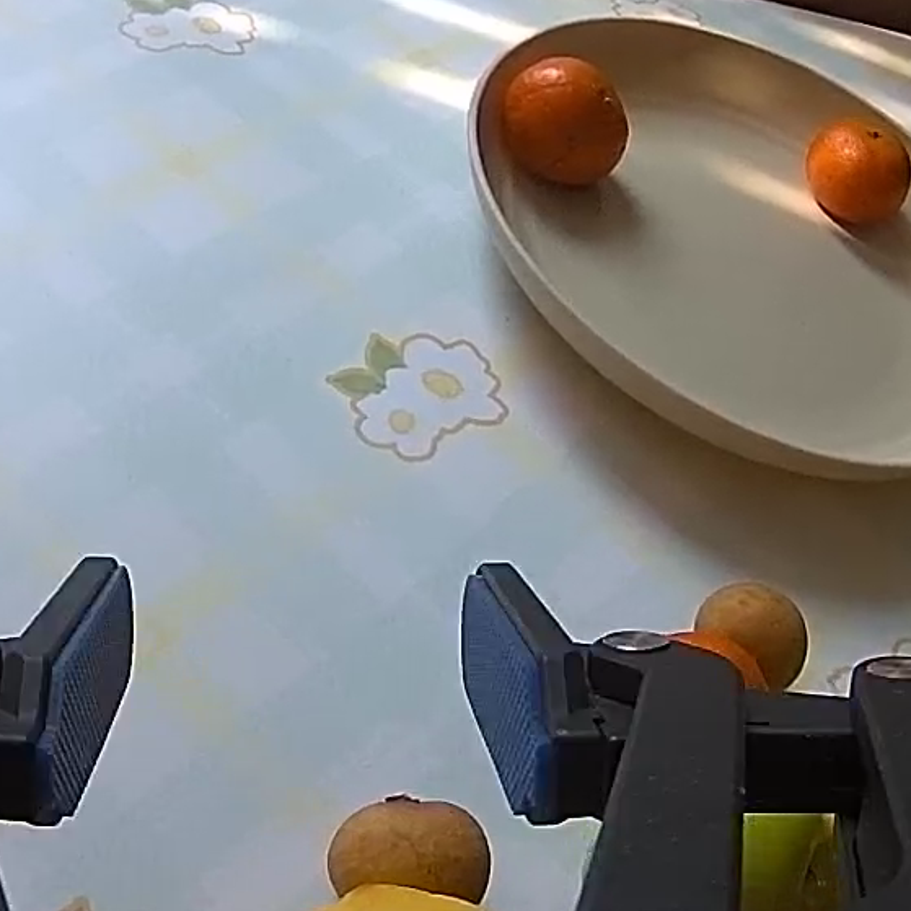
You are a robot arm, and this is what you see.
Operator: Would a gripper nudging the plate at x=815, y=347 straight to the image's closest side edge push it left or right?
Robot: Right.
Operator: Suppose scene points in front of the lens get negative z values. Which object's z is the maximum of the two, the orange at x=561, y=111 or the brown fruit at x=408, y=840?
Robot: The brown fruit.
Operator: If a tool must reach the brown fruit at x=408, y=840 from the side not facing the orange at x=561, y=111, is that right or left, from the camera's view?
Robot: Left.
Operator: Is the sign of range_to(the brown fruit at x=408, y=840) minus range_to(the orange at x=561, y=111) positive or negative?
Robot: Negative.
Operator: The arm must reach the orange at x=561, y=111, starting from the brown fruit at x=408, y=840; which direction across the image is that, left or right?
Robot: Right.
